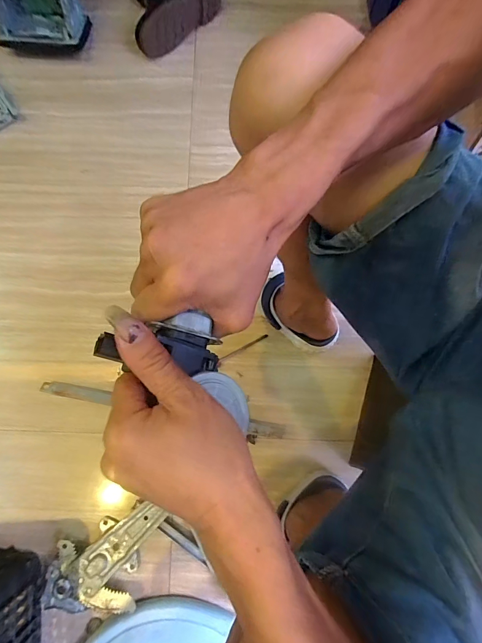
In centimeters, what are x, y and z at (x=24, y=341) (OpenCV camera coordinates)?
(-44.9, 4.4, 67.1)

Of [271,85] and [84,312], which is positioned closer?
[271,85]

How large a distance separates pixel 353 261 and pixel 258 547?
0.953 ft

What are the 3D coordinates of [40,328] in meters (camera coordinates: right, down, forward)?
(-0.421, 0.019, 0.683)

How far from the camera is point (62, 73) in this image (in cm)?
84.0

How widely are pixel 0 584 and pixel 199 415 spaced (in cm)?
56.4

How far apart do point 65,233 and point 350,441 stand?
0.732 m

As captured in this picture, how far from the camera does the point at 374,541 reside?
0.305 m

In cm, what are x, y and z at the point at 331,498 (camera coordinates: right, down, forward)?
(14.3, 29.1, 54.9)

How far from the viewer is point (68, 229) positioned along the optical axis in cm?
74.8

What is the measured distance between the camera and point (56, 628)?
1.704ft

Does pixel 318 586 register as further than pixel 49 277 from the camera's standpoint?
No

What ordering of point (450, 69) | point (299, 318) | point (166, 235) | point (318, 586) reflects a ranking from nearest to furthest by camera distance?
point (166, 235), point (450, 69), point (318, 586), point (299, 318)

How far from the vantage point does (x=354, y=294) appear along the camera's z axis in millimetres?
400

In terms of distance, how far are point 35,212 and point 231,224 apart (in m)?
0.719

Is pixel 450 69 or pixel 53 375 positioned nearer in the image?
pixel 450 69

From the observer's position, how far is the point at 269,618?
0.165 m

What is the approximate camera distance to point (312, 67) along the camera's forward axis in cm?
28.9

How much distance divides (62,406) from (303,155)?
61.7cm

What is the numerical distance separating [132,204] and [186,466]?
0.705 meters

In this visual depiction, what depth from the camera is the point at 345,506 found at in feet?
1.149

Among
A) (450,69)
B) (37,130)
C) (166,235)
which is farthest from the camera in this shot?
(37,130)

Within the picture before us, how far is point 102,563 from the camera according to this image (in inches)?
21.29
